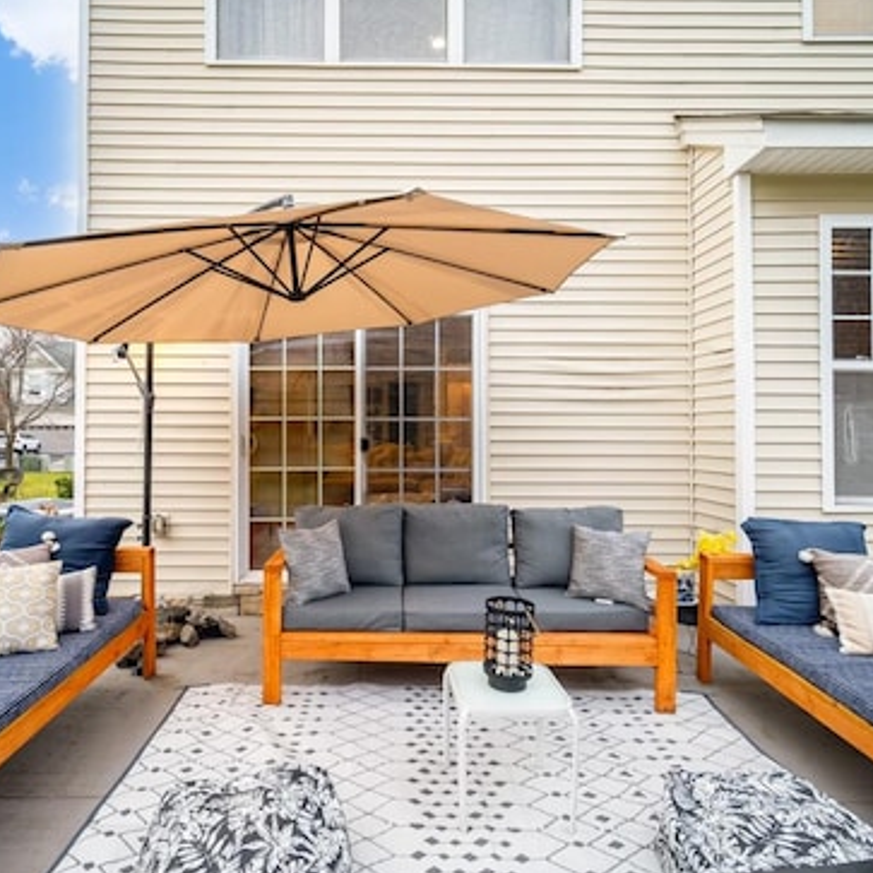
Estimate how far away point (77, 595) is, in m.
3.305
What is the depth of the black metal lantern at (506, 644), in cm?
258.4
